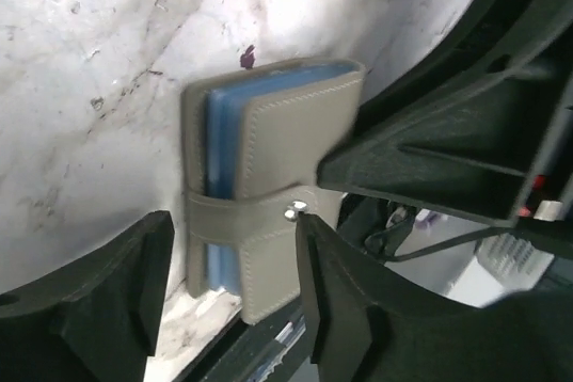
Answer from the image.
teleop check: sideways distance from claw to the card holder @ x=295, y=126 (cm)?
2.3 centimetres right
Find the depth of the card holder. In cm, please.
15.6 centimetres
